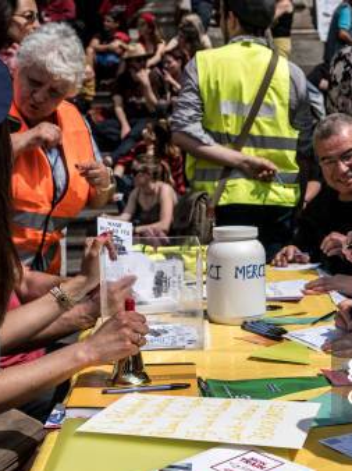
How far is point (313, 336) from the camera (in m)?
2.64
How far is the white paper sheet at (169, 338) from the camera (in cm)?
257.2
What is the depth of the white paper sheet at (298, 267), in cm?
414.8
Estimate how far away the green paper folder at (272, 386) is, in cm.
213.3
